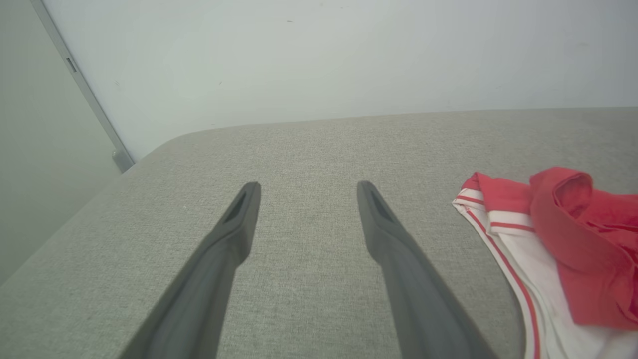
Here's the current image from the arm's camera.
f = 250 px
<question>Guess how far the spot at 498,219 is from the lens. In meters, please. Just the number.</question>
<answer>0.193</answer>
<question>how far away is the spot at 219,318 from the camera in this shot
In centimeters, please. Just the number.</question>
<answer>6.6</answer>
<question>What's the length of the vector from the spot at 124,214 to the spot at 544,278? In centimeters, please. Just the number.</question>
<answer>42.8</answer>
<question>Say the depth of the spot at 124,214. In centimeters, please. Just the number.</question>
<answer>29.4</answer>
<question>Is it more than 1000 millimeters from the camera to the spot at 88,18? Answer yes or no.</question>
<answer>No</answer>
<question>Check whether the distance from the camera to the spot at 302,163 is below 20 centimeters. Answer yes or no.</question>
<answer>No</answer>
